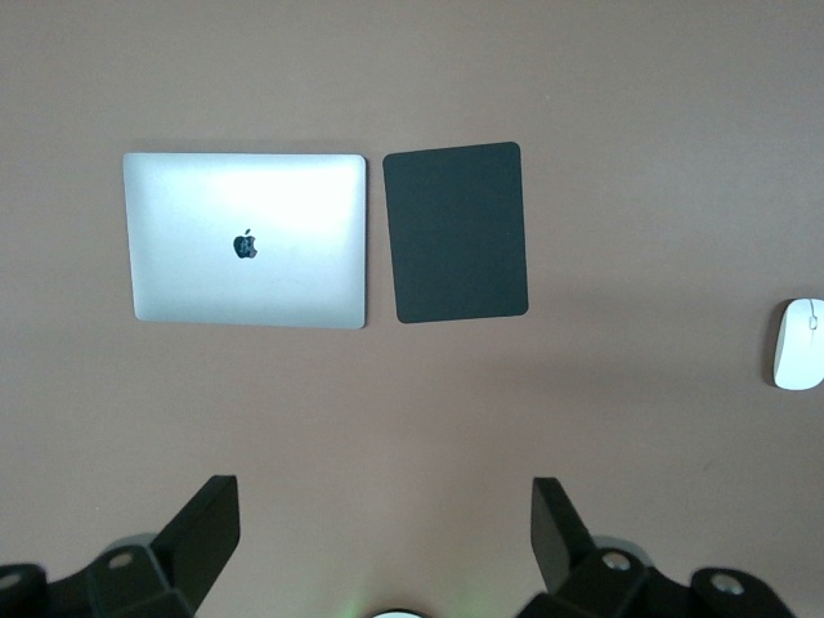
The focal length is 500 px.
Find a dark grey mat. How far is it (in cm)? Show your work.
Position in the image: (457, 232)
Opposite edges: (450, 148), (466, 319)
Span in pixels = √((466 - 450)² + (319 - 148)²) = 172 px
True span ≈ 20.8 cm
Distance = focal length · true span / span in pixels = 500 · 20.8 / 172 = 60.5 cm
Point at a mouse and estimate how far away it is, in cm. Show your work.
Position in the image: (797, 344)
Opposite edges: (798, 299), (798, 390)
Span in pixels = 390 - 299 = 91 px
True span ≈ 11.2 cm
Distance = focal length · true span / span in pixels = 500 · 11.2 / 91 = 61.5 cm
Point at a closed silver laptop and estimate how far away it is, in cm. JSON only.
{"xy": [246, 240], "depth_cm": 62.1}
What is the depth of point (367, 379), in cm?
65.2
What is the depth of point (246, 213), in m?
0.615
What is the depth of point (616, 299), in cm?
61.4
